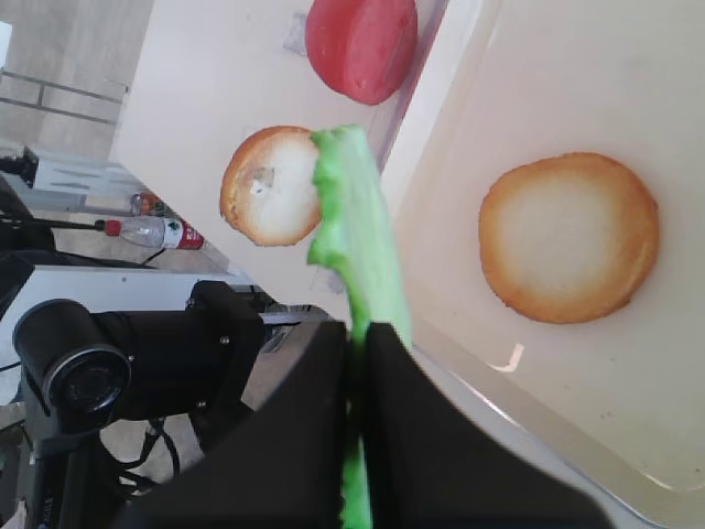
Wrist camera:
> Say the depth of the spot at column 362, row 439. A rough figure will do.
12 cm
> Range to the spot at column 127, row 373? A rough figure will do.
44 cm
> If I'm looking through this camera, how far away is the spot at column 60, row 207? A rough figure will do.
129 cm
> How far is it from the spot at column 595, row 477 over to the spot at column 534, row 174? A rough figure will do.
16 cm
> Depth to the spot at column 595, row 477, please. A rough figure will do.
27 cm
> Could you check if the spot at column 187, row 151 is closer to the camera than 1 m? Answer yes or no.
Yes
